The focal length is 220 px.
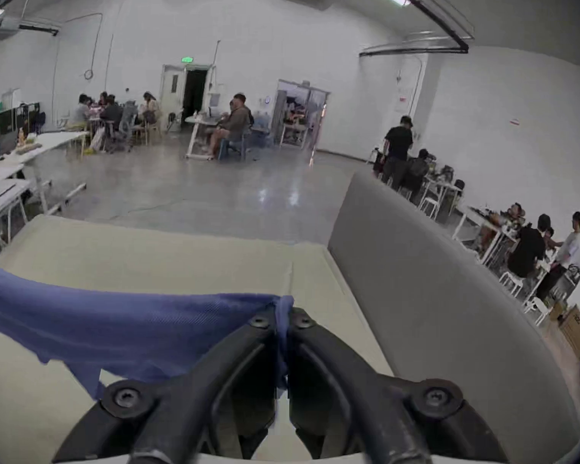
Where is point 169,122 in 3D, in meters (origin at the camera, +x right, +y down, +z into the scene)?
(-3.499, -3.149, 5.119)

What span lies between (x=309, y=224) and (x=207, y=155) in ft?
8.415

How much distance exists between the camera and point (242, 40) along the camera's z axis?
4402mm

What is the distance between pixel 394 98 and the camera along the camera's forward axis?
6187 mm

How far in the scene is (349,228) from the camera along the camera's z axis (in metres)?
1.063

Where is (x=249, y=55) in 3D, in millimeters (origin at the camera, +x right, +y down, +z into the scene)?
(-1122, -5016, 4714)

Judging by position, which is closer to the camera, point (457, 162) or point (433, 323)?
point (433, 323)

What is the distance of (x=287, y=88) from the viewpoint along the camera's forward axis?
18.395 feet

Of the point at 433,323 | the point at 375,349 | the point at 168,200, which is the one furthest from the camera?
the point at 168,200

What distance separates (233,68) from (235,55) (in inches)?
16.53

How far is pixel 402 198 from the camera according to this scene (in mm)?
774

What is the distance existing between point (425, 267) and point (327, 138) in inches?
277.59

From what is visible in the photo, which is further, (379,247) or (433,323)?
(379,247)

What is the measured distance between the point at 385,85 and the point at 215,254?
8.191 metres

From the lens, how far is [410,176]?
360.3cm

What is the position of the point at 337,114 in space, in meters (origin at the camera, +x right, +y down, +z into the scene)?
(1.631, -3.882, 6.369)

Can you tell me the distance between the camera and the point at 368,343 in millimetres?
763

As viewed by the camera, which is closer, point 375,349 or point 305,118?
point 375,349

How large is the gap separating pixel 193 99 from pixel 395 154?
5.698 m

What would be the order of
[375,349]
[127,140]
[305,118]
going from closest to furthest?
[375,349] < [127,140] < [305,118]

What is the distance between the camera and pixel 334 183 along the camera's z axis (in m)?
4.292

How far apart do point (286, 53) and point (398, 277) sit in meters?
6.848

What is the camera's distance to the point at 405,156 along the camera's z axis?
3.288 meters
